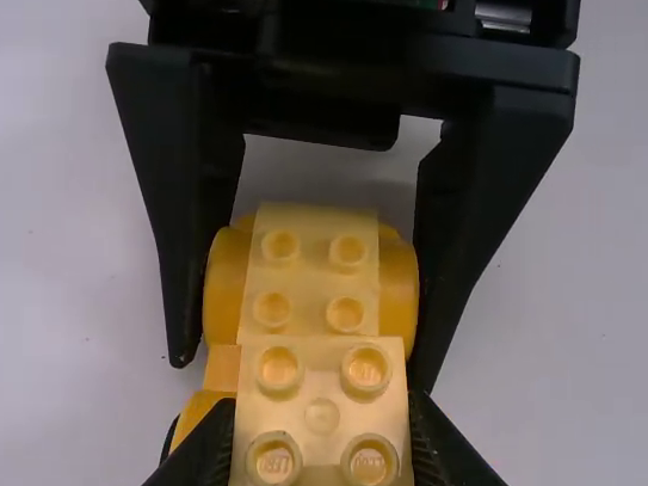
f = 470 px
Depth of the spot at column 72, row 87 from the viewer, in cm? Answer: 20.0 centimeters
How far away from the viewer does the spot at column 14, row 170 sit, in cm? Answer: 17.6 centimeters
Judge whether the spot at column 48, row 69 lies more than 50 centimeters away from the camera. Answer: no
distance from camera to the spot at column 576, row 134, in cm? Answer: 19.8 centimeters
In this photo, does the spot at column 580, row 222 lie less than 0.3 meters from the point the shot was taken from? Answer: yes
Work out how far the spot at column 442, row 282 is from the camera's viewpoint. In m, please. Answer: 0.111 meters
